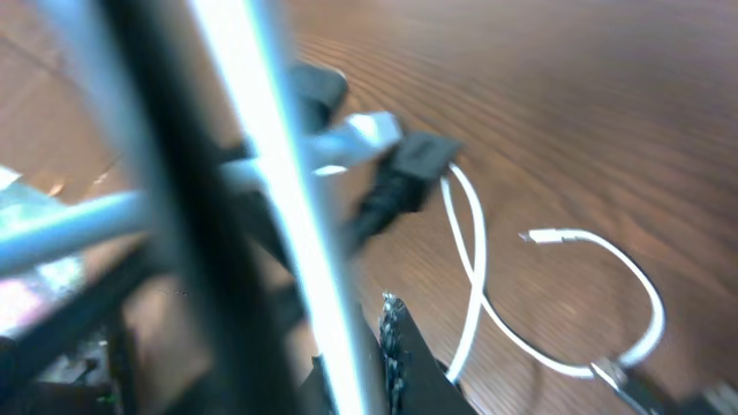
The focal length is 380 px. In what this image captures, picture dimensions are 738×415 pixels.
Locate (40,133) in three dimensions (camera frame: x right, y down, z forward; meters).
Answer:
(-0.598, -0.134, 0.682)

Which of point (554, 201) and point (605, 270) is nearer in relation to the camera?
point (605, 270)

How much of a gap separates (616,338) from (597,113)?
165 mm

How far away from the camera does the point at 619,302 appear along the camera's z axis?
0.703ft

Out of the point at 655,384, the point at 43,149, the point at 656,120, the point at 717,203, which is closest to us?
the point at 655,384

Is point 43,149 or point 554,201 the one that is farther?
point 43,149

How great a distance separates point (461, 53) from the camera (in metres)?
0.392

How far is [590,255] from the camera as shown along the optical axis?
0.234 metres

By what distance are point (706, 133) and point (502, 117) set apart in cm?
13.5

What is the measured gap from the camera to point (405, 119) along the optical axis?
385mm

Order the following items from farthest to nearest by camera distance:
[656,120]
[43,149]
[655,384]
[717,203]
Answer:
1. [43,149]
2. [656,120]
3. [717,203]
4. [655,384]

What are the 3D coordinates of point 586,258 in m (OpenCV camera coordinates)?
(0.140, 0.034, 0.235)

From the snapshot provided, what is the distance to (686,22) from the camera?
11.08 inches

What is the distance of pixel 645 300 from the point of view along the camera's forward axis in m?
0.209

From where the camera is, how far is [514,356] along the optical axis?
228 millimetres

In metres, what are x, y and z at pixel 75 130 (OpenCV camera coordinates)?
(-0.554, -0.143, 0.707)

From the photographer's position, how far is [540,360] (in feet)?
0.722

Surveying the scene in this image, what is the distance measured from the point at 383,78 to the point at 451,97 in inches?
4.10

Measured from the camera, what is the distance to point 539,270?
24.5cm

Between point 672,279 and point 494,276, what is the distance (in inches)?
3.86

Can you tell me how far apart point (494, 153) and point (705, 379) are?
190 millimetres

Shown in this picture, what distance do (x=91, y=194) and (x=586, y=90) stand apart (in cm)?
85.4

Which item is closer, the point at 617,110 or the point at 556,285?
the point at 556,285
